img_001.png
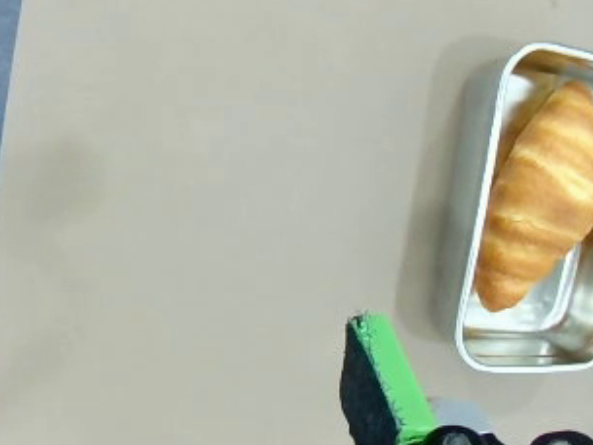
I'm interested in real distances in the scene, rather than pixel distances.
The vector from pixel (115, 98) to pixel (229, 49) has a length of 7cm.
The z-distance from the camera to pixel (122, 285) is 38cm.
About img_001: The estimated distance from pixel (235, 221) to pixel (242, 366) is 9cm.
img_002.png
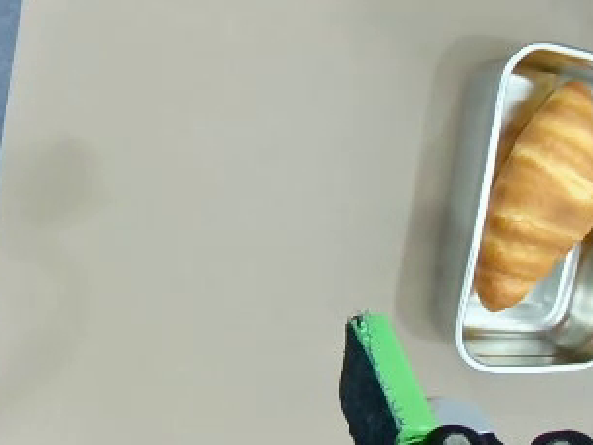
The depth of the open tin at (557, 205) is 39cm.
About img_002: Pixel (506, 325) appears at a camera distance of 45cm.
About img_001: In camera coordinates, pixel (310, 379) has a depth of 42cm.
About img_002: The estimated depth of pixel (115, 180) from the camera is 37cm.
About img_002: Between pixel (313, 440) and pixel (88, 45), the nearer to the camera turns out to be pixel (88, 45).
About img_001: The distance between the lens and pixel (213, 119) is 38cm.
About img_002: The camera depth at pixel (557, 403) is 48cm.
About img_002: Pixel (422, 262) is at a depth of 43cm.
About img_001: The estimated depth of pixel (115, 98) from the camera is 36cm.
